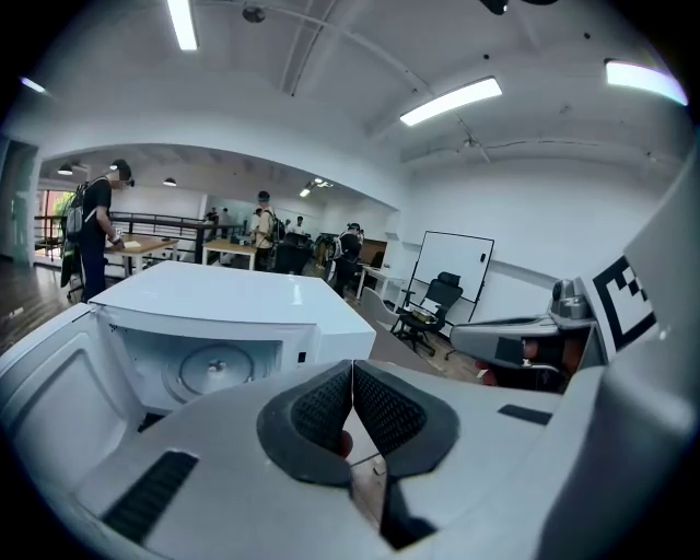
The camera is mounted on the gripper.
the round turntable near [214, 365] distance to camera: 11.7 inches
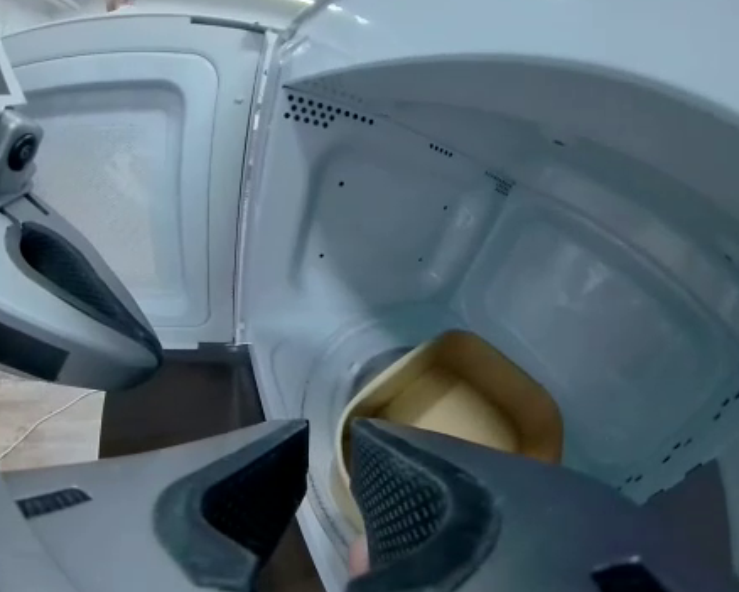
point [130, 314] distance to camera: 3.7 inches
